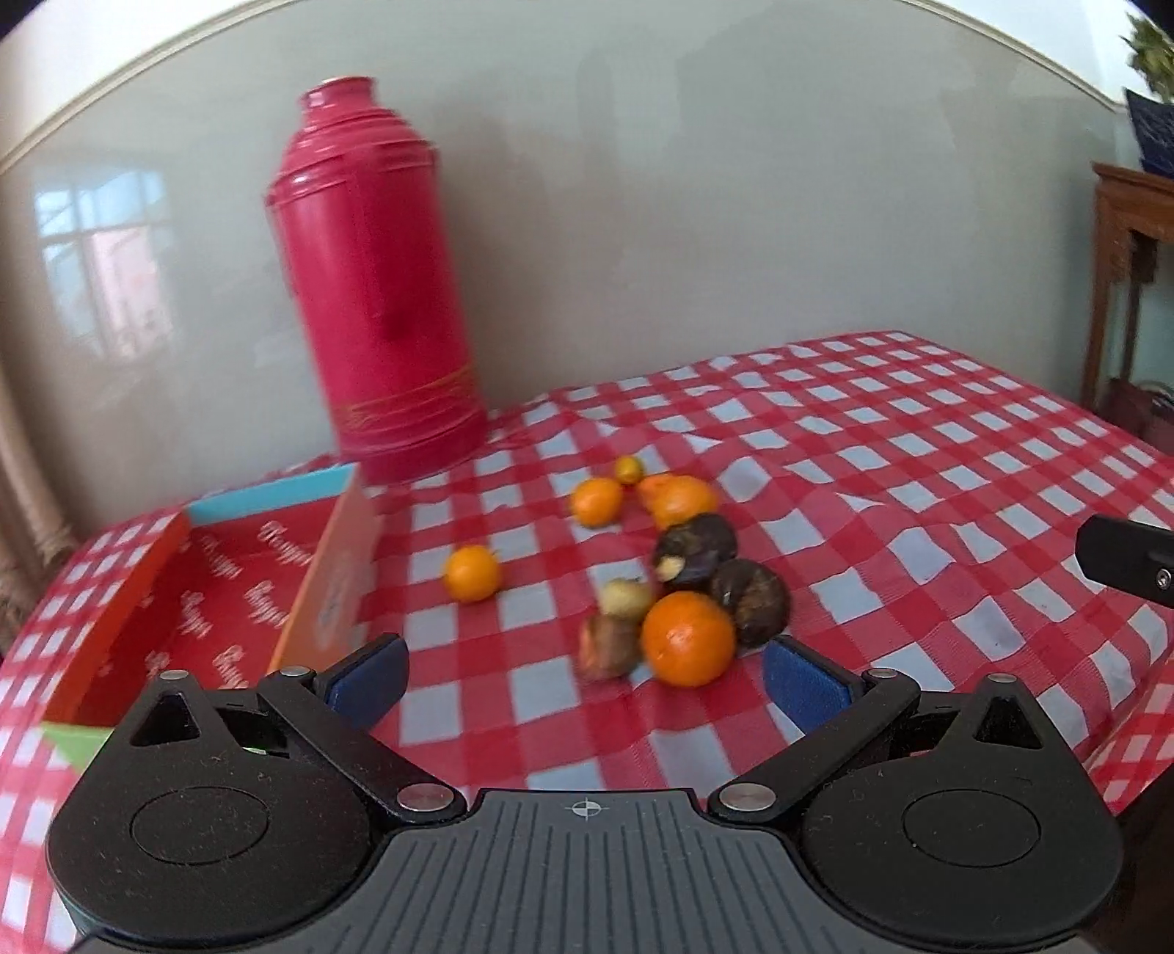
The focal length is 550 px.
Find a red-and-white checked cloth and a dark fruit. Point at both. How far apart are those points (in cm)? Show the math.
Red-and-white checked cloth: pixel (919, 492), depth: about 34.0 cm
Dark fruit: pixel (687, 555), depth: about 29.1 cm
Offset across the image: about 18.7 cm
Depth offset = 34.0 - 29.1 = 4.9 cm
Straight-line distance = sqrt(offset across the image^2 + depth offset^2) = sqrt(18.7^2 + 4.9^2) = 19.3 cm
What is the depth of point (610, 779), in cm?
20.7
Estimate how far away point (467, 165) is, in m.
0.486
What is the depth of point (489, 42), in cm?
42.0
